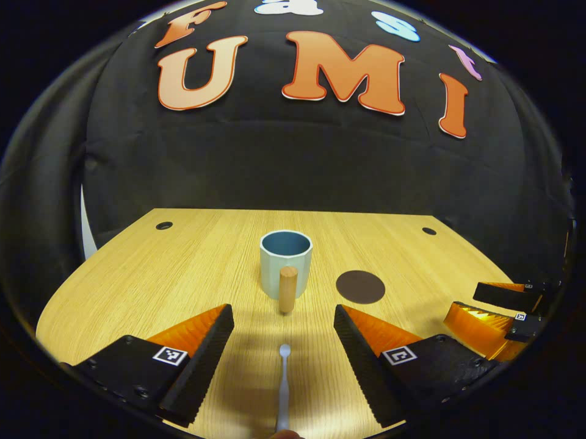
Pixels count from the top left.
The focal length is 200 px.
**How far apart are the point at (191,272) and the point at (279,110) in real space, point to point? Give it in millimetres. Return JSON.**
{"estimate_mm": 504}

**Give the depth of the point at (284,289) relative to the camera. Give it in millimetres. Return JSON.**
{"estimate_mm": 233}

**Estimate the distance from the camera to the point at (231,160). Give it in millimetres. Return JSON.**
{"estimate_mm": 530}

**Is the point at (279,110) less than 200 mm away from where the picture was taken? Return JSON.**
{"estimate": false}

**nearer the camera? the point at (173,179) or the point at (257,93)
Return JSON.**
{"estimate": "point at (257,93)"}

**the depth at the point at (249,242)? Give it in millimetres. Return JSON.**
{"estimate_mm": 461}

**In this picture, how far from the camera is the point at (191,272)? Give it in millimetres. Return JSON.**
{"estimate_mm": 338}

